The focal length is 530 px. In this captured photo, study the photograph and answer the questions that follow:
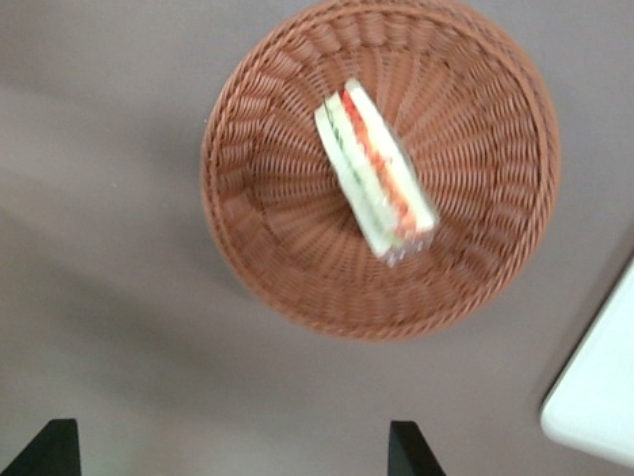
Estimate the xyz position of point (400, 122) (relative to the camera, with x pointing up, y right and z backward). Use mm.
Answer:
(99, 71, -463)

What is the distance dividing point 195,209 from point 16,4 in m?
0.24

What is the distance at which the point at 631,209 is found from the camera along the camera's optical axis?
1.658 ft

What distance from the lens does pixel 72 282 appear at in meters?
0.54

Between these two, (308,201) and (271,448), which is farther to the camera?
(271,448)

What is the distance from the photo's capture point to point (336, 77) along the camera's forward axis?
46.2cm

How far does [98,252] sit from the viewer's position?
528mm

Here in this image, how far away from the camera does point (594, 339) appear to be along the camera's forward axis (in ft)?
1.78

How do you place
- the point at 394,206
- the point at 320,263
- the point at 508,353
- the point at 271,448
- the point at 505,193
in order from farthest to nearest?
the point at 271,448
the point at 508,353
the point at 320,263
the point at 505,193
the point at 394,206

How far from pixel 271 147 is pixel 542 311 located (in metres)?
0.31

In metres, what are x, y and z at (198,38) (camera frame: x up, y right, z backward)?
(0.176, -0.105, -0.465)

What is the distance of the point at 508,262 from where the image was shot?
1.517 feet

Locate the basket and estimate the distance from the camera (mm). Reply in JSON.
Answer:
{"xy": [262, 183], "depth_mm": 492}

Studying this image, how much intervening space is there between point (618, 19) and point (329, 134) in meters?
0.26

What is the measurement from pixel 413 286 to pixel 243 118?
22.2cm

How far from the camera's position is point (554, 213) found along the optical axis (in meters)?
0.51

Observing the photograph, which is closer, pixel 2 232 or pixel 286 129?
pixel 286 129

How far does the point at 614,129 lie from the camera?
1.587 ft
